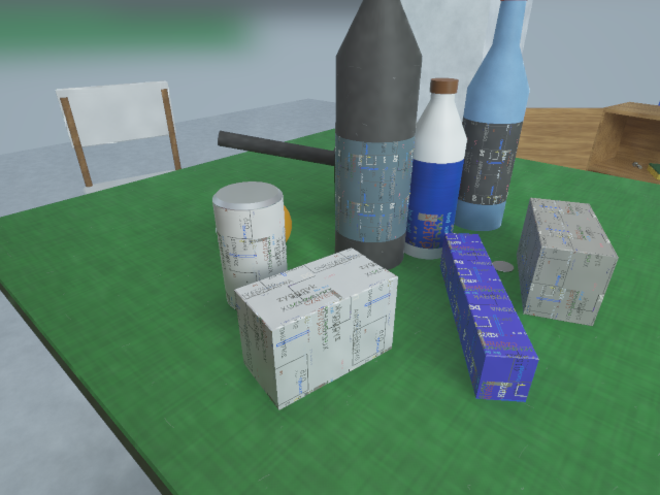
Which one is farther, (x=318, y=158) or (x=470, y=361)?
(x=318, y=158)

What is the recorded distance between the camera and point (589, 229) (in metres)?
0.423

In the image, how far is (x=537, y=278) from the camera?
0.407 metres

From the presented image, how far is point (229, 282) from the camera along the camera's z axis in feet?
1.366

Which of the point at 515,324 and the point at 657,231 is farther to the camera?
the point at 657,231

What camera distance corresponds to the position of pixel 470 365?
353 millimetres

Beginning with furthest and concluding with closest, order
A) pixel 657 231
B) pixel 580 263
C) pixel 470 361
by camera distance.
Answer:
1. pixel 657 231
2. pixel 580 263
3. pixel 470 361

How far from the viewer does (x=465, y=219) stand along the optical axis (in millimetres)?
598

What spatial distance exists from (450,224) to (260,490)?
36.1 centimetres

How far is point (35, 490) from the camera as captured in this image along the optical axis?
3.610ft

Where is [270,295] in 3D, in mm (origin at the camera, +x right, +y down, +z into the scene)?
(-46, 37, 323)

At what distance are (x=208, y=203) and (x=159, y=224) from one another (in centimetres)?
9.5

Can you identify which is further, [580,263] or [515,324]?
[580,263]

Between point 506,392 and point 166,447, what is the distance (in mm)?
257

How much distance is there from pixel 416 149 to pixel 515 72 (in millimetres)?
163

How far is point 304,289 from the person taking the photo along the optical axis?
0.330 meters

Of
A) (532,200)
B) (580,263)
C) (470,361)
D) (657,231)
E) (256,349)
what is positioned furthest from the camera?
(657,231)

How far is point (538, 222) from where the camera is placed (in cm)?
43.8

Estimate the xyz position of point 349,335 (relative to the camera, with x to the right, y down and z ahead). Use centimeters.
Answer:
(1.5, 7.1, 33.9)

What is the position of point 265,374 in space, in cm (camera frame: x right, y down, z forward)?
(-5.0, 9.9, 32.6)

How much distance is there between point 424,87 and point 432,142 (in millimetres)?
1924

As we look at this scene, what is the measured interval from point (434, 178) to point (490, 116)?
128 mm

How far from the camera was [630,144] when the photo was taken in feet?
5.139
